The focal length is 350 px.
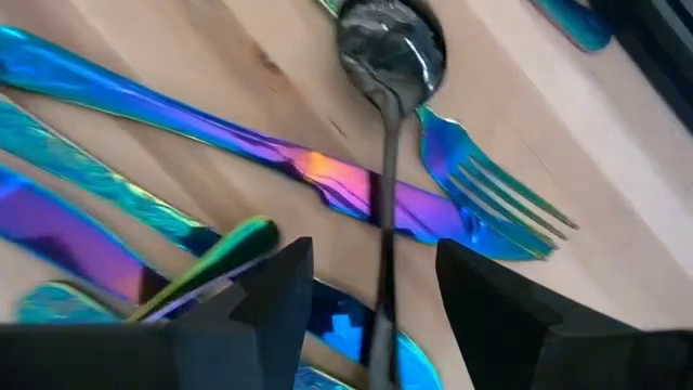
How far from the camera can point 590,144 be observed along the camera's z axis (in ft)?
0.543

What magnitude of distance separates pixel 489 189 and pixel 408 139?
1.67 inches

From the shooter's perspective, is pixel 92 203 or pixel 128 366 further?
pixel 92 203

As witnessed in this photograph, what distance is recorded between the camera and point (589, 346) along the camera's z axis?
50 millimetres

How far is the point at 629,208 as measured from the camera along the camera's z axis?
0.166 meters

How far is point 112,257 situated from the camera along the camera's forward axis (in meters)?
0.125

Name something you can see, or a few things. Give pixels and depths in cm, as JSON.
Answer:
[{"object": "dark spoon", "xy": [391, 49], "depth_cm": 13.9}]

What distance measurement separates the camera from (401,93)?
13.9cm

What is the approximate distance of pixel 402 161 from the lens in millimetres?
148

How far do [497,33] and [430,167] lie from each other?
0.073 meters

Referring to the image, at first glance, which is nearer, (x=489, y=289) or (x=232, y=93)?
(x=489, y=289)

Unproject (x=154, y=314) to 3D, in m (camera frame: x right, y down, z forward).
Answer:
(-0.068, 0.044, 0.124)

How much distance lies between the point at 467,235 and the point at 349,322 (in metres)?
0.061

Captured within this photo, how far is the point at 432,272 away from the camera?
147 mm

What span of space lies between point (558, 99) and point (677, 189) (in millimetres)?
76

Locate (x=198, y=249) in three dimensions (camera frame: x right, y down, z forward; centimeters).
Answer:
(-5.4, 2.1, 13.0)

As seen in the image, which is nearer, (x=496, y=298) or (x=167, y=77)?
(x=496, y=298)

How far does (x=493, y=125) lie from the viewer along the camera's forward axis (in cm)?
15.7
